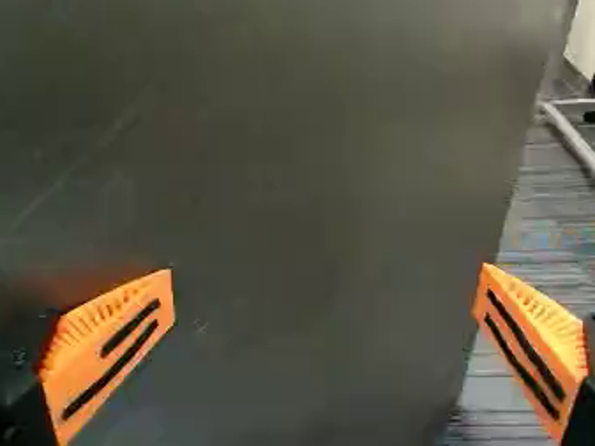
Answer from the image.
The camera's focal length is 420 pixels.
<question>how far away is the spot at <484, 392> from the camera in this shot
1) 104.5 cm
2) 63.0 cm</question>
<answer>1) 104.5 cm</answer>
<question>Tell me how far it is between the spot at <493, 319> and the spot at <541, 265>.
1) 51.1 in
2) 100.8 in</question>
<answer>1) 51.1 in</answer>
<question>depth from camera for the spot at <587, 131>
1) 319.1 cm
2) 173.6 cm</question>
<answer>2) 173.6 cm</answer>
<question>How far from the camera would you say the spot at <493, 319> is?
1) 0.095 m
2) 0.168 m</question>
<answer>2) 0.168 m</answer>
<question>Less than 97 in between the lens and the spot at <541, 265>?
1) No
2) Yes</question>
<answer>2) Yes</answer>
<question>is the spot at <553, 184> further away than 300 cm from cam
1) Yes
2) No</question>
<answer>2) No</answer>
